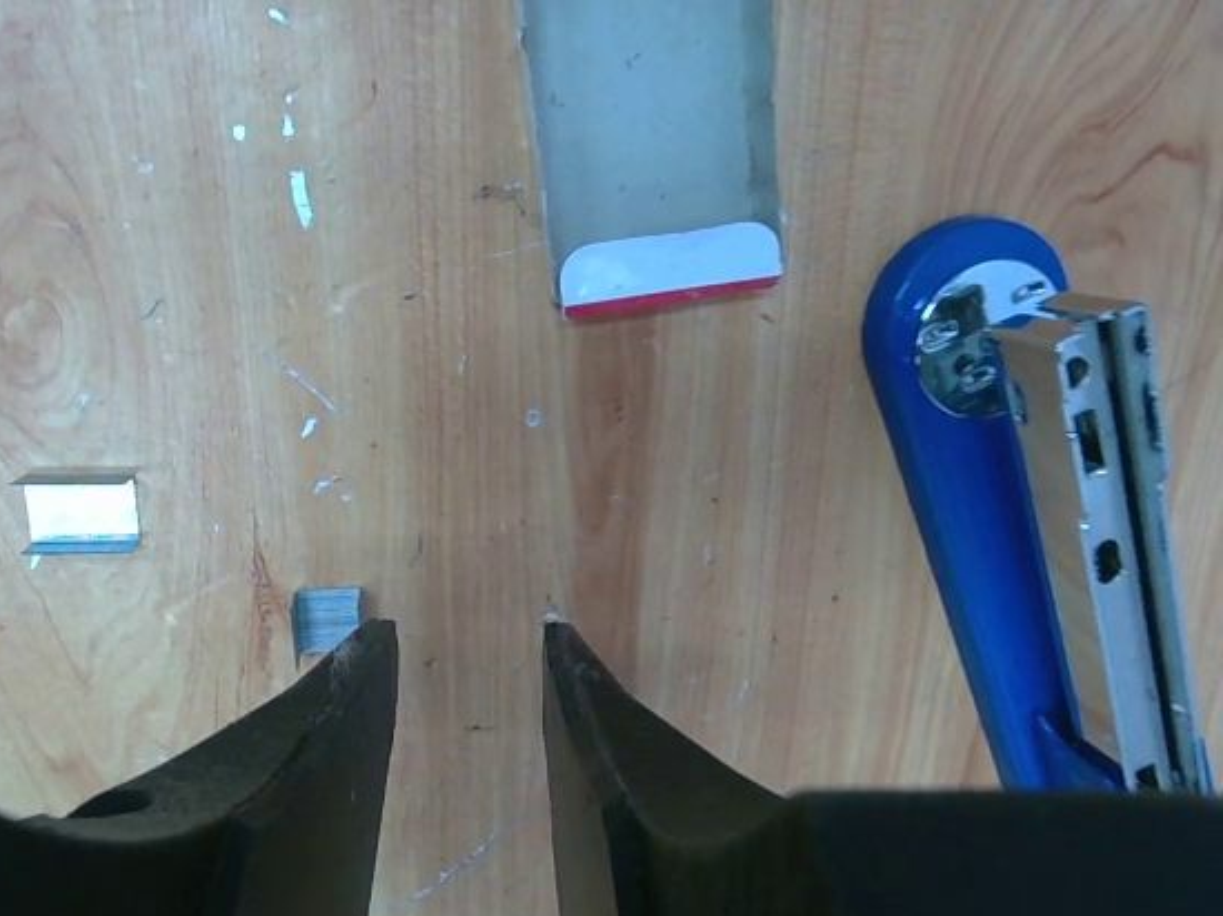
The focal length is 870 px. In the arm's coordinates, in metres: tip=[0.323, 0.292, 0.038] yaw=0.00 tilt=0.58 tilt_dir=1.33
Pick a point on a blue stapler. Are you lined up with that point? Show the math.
Blue stapler: at (1012, 379)
Where the gripper would land: (455, 597)
Error right in the image ≈ 0.091 m
Error up in the image ≈ 0.045 m
Image right, in the arm's axes = (cos(yaw), sin(yaw)) = (cos(0.00), sin(0.00)) = (1.000, 0.000)
Image up, in the arm's axes = (-sin(yaw), cos(yaw)) = (0.000, 1.000)
Move = error right × image right + error up × image up = 0.091 × (1.000, 0.000) + 0.045 × (0.000, 1.000) = (0.091, 0.045) m
Goal = tip + move = (0.323, 0.292) + (0.091, 0.045) = (0.414, 0.337) m
Length of the move = √(0.091² + 0.045²) = 0.102 m
Lined up (within 0.02 m)? 0.102 ≥ 0.02, so no
